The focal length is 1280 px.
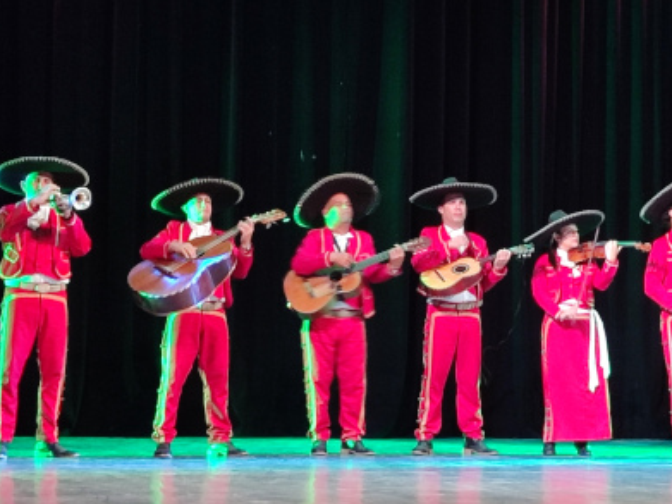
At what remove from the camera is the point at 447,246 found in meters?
8.76

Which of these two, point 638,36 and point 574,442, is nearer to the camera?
point 574,442

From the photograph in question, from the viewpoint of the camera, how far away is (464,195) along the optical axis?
9.00m

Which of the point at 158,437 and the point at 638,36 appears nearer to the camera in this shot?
the point at 158,437

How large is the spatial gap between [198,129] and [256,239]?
0.99 meters

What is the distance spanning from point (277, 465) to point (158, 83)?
3.94 metres

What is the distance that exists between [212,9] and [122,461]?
4.20 m

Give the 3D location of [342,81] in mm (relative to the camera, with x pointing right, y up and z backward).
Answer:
(56, 1383, -10391)

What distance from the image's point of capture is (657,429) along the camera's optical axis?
34.4 ft

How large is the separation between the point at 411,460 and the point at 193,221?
2105mm

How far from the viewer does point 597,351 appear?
28.8 feet

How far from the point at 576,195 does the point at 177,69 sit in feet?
11.2

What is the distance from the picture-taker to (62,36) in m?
10.0

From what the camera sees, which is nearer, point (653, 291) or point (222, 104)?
point (653, 291)

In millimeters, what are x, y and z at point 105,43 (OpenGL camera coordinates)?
(-1811, 1636, -10118)

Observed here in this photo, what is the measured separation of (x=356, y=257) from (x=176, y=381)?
146 cm

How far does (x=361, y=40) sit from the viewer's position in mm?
10411

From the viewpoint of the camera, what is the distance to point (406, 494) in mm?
5684

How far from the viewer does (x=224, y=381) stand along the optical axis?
27.3ft

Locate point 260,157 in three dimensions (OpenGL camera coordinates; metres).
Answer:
(-0.61, 0.76, -10.33)

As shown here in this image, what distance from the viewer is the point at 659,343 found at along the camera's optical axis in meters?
10.6
